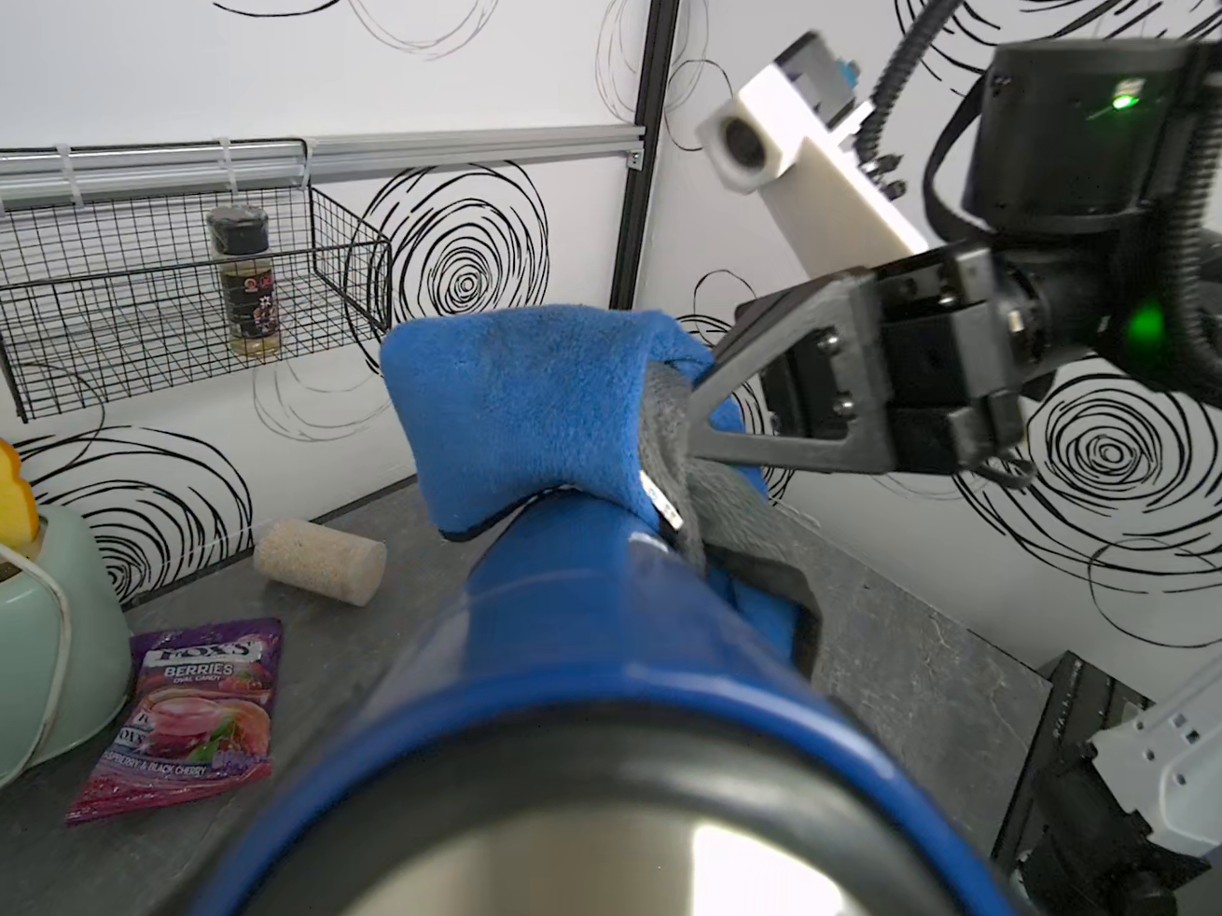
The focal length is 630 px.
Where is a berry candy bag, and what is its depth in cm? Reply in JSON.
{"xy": [194, 737], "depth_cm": 50.9}
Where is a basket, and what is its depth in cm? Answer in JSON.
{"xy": [95, 270], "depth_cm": 53.0}
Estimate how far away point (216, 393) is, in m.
0.674
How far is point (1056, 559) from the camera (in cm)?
71.8
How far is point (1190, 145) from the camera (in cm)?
21.8
